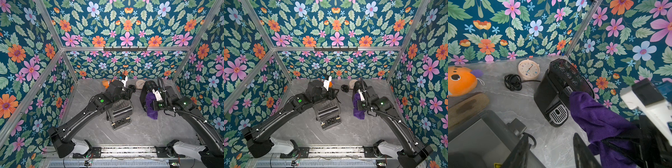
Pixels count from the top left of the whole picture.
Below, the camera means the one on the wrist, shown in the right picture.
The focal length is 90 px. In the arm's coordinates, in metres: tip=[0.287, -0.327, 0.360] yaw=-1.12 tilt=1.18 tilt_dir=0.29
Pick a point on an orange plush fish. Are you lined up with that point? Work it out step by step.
Orange plush fish: at (451, 81)
Spot straight below the gripper: (519, 157)
Error right in the picture: about -0.267 m
Error up in the picture: about 0.185 m
Picture right, in the arm's axes = (cos(yaw), sin(yaw)) = (cos(-1.12), sin(-1.12)) = (0.436, -0.900)
Picture up, in the arm's axes = (-sin(yaw), cos(yaw)) = (0.900, 0.436)
Move = error right * picture right + error up * picture up = -0.267 * (0.436, -0.900) + 0.185 * (0.900, 0.436) = (0.050, 0.321) m
Goal = tip + move = (0.287, -0.327) + (0.050, 0.321) = (0.337, -0.006) m
Distance to move = sqrt(0.050^2 + 0.321^2) = 0.325 m
Lined up (within 0.02 m)? 0.325 >= 0.02, so no
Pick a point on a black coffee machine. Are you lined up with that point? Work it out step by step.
Black coffee machine: at (558, 81)
Spot straight below the gripper: (519, 157)
Error right in the picture: about 0.068 m
Error up in the picture: about 0.187 m
Picture right, in the arm's axes = (cos(yaw), sin(yaw)) = (cos(-1.12), sin(-1.12)) = (0.436, -0.900)
Picture up, in the arm's axes = (-sin(yaw), cos(yaw)) = (0.900, 0.436)
Move = error right * picture right + error up * picture up = 0.068 * (0.436, -0.900) + 0.187 * (0.900, 0.436) = (0.198, 0.020) m
Goal = tip + move = (0.287, -0.327) + (0.198, 0.020) = (0.485, -0.307) m
Distance to move = sqrt(0.198^2 + 0.020^2) = 0.199 m
Lined up (within 0.02 m)? 0.199 >= 0.02, so no
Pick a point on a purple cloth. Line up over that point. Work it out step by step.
Purple cloth: at (597, 116)
Spot straight below the gripper: (519, 157)
Error right in the picture: about 0.125 m
Error up in the picture: about 0.055 m
Picture right, in the arm's axes = (cos(yaw), sin(yaw)) = (cos(-1.12), sin(-1.12)) = (0.436, -0.900)
Picture up, in the arm's axes = (-sin(yaw), cos(yaw)) = (0.900, 0.436)
Move = error right * picture right + error up * picture up = 0.125 * (0.436, -0.900) + 0.055 * (0.900, 0.436) = (0.104, -0.089) m
Goal = tip + move = (0.287, -0.327) + (0.104, -0.089) = (0.391, -0.416) m
Distance to move = sqrt(0.104^2 + (-0.089)^2) = 0.137 m
Lined up before moving (within 0.02 m)? 0.137 >= 0.02, so no
